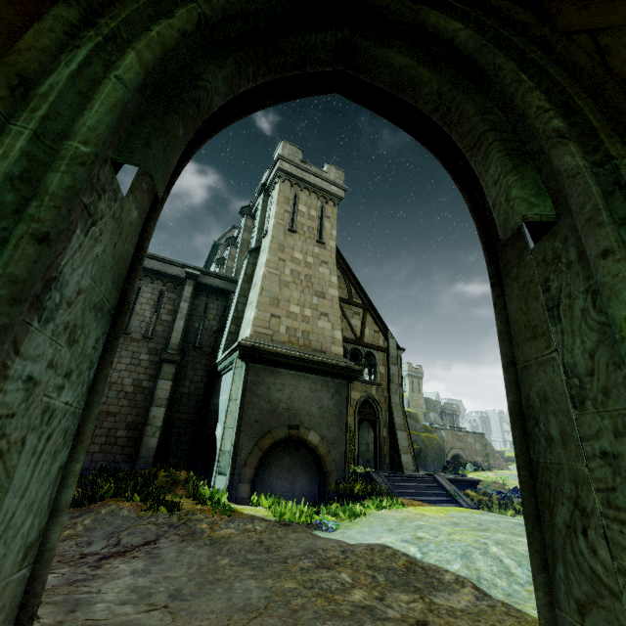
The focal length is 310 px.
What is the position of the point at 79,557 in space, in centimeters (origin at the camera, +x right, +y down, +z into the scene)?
(-392, 410, 526)

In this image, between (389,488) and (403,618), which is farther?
(389,488)

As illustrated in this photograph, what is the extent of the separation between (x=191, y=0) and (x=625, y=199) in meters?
1.56

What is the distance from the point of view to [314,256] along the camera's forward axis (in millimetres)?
15375

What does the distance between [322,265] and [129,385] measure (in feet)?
33.4

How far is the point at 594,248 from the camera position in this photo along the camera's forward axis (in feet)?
2.86

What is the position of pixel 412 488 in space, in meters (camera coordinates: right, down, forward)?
(4.36, 7.71, 13.75)

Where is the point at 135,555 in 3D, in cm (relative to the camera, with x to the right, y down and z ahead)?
(-314, 428, 553)

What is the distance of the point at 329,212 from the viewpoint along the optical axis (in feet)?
55.7

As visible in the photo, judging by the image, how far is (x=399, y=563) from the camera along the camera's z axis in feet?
18.5

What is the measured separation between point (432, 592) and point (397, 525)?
131 inches

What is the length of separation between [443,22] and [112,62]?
1286mm

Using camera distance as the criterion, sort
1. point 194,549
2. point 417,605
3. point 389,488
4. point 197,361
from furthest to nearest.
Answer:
point 197,361, point 389,488, point 194,549, point 417,605

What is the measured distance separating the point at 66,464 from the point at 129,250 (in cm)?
76

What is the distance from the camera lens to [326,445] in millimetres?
11531

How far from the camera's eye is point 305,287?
14.3m

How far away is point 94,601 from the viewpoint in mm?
3883

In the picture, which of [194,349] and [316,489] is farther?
[194,349]

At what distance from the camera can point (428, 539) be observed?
6520mm

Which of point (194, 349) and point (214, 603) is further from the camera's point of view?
point (194, 349)

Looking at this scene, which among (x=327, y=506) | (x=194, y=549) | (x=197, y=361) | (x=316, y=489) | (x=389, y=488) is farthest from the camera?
(x=197, y=361)

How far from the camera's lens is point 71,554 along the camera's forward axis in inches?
211

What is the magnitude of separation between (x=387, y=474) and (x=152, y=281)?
14357mm
